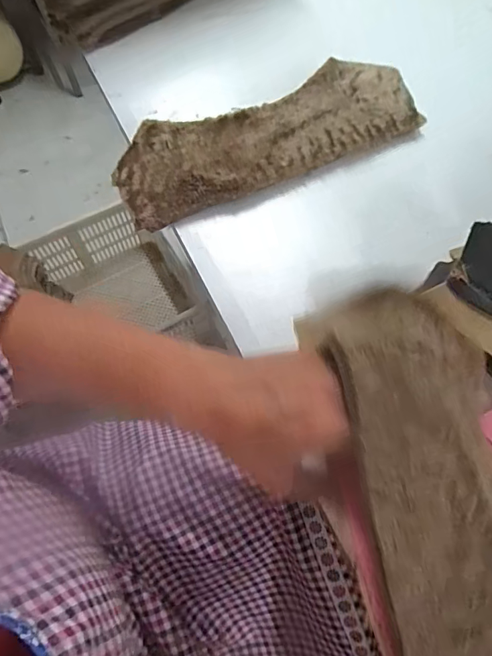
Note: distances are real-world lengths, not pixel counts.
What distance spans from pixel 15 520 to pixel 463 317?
0.342 m

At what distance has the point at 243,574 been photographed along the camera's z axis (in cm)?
41.4

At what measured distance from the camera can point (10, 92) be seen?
66.87 inches

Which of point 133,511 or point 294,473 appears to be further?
point 133,511

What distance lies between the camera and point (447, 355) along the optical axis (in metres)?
0.305

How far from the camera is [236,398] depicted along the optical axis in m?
0.272

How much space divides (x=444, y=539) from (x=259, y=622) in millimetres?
293

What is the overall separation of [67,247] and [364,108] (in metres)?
0.933

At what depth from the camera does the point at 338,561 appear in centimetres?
38.3

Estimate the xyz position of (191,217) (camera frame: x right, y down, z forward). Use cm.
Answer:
(-5.7, -11.5, 46.4)

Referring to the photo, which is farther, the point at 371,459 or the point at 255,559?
the point at 255,559

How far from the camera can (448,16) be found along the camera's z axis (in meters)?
0.625

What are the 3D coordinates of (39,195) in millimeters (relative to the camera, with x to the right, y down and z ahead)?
(-707, -454, 1527)

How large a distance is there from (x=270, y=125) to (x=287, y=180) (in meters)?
0.077

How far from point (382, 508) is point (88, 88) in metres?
1.881

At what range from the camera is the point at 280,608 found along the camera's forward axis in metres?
0.425

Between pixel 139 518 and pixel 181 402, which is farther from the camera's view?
pixel 139 518

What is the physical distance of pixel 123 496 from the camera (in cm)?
40.4

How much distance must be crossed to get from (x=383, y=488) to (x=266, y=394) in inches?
3.25

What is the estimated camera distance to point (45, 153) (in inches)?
64.27

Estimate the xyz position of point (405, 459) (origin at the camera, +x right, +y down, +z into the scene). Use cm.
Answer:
(8.6, 7.0, 23.9)

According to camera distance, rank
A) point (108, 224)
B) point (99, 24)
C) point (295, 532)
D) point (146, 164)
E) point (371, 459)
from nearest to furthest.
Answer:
point (371, 459)
point (295, 532)
point (146, 164)
point (99, 24)
point (108, 224)

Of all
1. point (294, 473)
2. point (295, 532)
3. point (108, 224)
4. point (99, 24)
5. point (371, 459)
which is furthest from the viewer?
point (108, 224)
